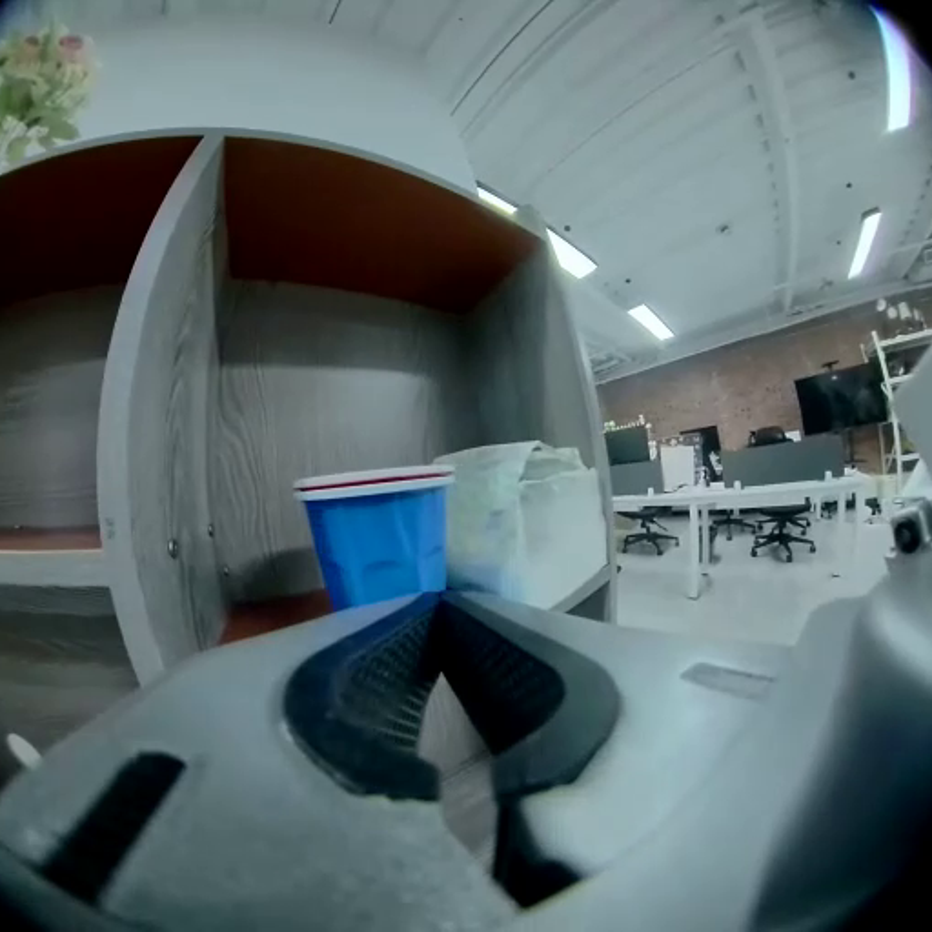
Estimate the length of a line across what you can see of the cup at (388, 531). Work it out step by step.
Actual size: about 6.0 cm
Edge pixels: (314, 545), (447, 520)
Size in the image = sqrt((447 - 314)^2 + (545 - 520)^2) = 135 px
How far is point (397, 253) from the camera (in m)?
0.200
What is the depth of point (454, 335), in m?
0.293
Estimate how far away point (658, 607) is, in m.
1.594
